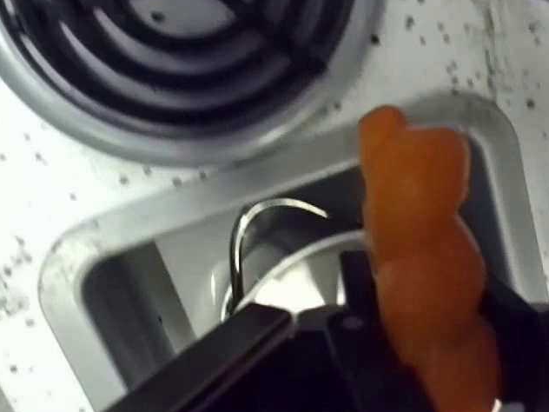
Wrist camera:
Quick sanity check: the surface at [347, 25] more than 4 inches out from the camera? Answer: yep
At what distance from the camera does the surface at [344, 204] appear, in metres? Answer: 0.25 metres or so.
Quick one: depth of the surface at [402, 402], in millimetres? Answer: Depth: 92 millimetres.
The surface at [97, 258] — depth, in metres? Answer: Around 0.23 metres.
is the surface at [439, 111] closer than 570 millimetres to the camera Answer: yep
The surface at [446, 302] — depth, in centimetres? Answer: 12 centimetres, roughly.
